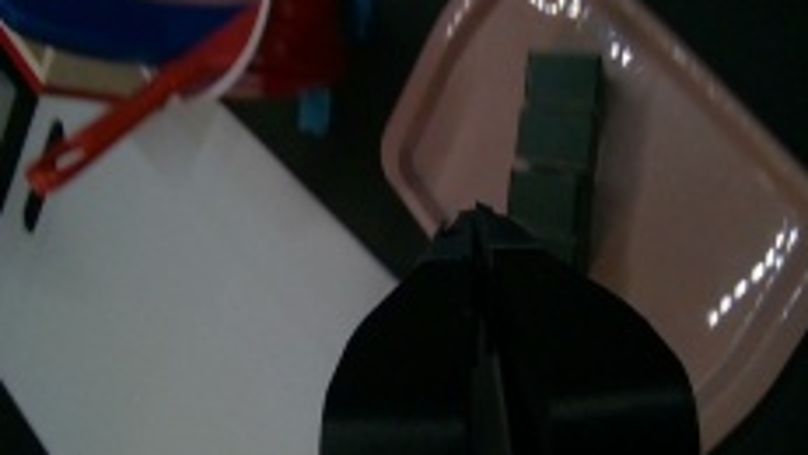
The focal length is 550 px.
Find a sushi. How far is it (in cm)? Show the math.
Pixel: (561, 127)
Edges: (519, 138), (596, 138)
Apparent span = 596 − 519 = 77 px
Actual span ≈ 3.6 cm
Depth = focal length × actual span ÷ apparent span = 550 × 3.6 ÷ 77 = 25.7 cm
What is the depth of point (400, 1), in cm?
31.6
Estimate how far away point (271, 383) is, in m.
0.347
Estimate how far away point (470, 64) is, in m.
0.298
